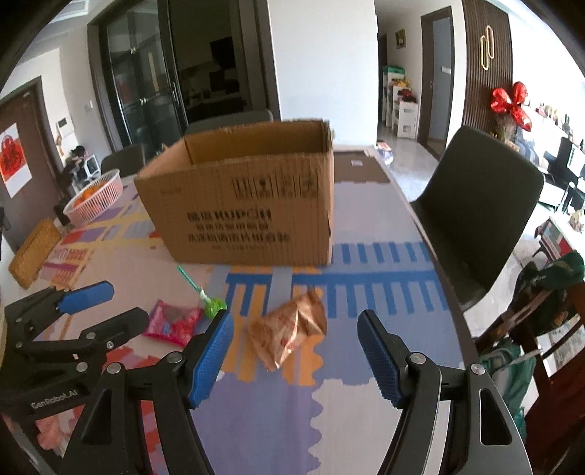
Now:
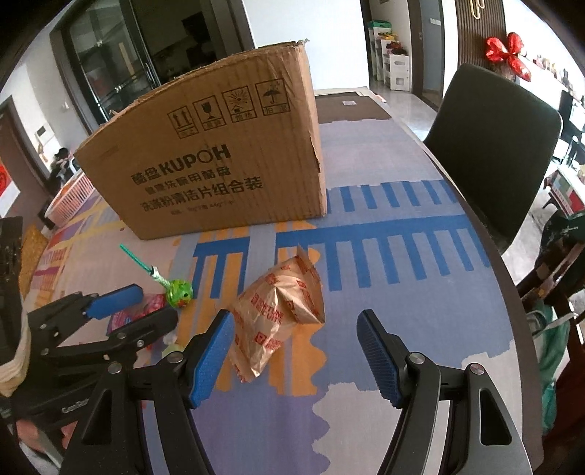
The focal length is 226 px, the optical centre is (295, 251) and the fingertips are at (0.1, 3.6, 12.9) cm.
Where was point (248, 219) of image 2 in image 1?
[271, 261]
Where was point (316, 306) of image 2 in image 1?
[321, 325]
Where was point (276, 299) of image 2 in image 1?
[297, 317]
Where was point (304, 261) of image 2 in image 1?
[314, 296]
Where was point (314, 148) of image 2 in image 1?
[329, 221]
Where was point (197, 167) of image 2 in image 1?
[245, 220]
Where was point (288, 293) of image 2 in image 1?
[304, 315]
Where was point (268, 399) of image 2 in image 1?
[280, 386]
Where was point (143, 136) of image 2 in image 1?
[207, 188]
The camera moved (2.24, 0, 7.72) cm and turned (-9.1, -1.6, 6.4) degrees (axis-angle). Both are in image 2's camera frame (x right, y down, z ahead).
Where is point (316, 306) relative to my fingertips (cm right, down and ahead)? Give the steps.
Match in image 1: (321, 325)
Lens distortion: too large to triangulate
Estimated depth: about 12.0 cm
Right of the camera = (x - centre x) * depth / focal length = (316 - 295) * 12.0 / 226 = 1.1 cm
Down from the camera = (y - centre y) * depth / focal length = (306 - 251) * 12.0 / 226 = 2.9 cm
From the fingertips = (right, down, depth) - fingertips = (1.1, 2.9, 12.0) - (0.1, 3.6, 12.9) = (1.0, -0.7, -0.9) cm
Between the fingers? yes
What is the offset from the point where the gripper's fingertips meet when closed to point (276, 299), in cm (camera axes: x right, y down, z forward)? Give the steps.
Match in image 1: (297, 317)
Lens distortion: small
Corrected for the turn = (297, 317) rotated by (9.1, 1.6, -6.4) degrees = (308, 279)
Parallax in x = 308 - 276 = 32 px
Pixels from centre = 308 - 295 = 13 px
Depth = (focal length * move right - pixels from centre * move ahead) / parallax = (226 * 2.24 - 13 * 7.72) / 32 = (506.24 - 100.36) / 32 = 405.88 / 32 = 12.7 cm
Right of the camera = (x - centre x) * depth / focal length = (276 - 295) * 12.7 / 226 = -1.1 cm
Down from the camera = (y - centre y) * depth / focal length = (299 - 251) * 12.7 / 226 = 2.7 cm
From the fingertips = (right, down, depth) - fingertips = (-1.1, 2.7, 12.7) - (0.1, 3.6, 12.9) = (-1.2, -0.9, -0.2) cm
Between the fingers? yes
